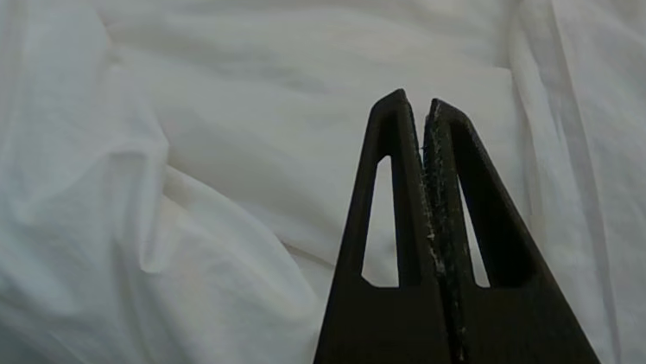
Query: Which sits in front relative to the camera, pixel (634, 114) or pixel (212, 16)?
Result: Pixel (634, 114) is nearer the lens.
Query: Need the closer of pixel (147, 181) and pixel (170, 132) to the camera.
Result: Going with pixel (147, 181).
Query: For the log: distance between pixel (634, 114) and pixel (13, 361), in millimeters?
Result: ~480 mm
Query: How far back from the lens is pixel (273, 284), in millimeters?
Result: About 281 mm.
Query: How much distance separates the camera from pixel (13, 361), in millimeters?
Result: 466 mm.
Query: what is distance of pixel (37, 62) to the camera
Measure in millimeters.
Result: About 293 mm from the camera.
